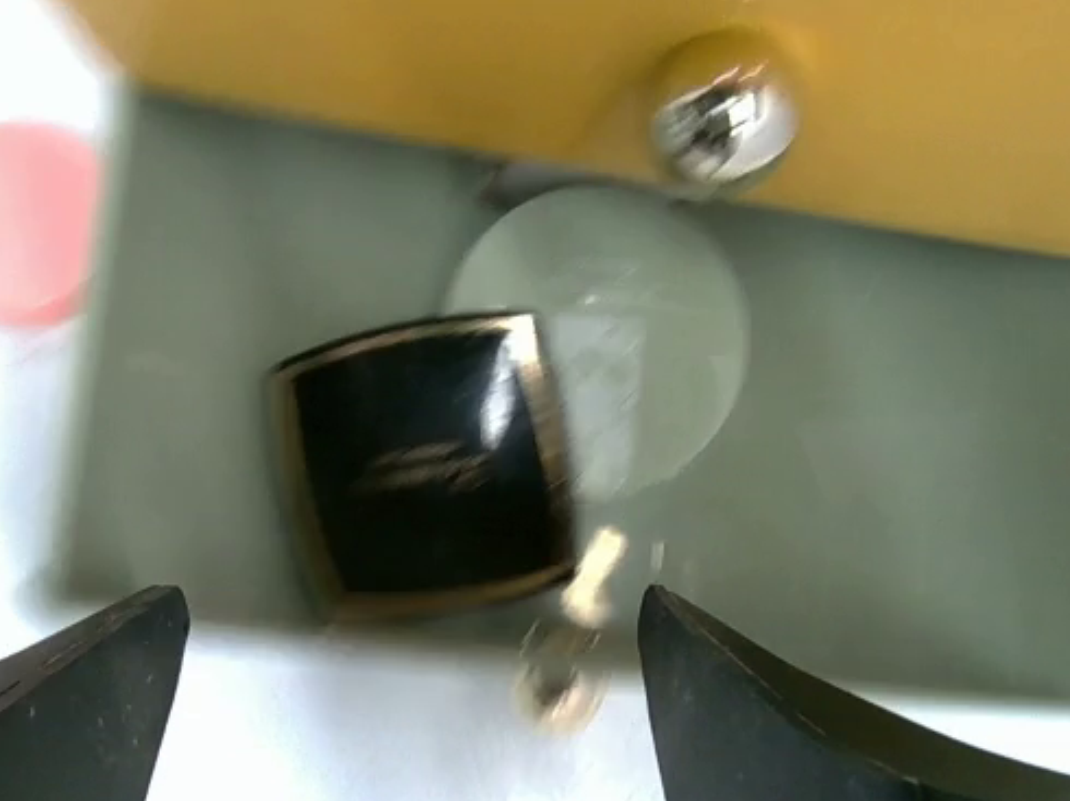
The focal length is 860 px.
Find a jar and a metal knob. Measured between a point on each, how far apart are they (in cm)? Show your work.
Jar: at (621, 317), depth ~ 21.4 cm
Metal knob: at (726, 112), depth ~ 13.2 cm
Offset across the image ~ 1.3 cm
Depth offset = 21.4 - 13.2 = 8.2 cm
Distance = sqrt(offset across the image**2 + depth offset**2) = sqrt(1.3**2 + 8.2**2) = 8.3 cm
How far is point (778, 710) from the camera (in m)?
0.093
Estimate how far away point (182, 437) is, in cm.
25.9
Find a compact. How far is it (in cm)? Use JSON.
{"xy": [429, 487], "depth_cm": 20.2}
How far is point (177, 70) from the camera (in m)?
0.165
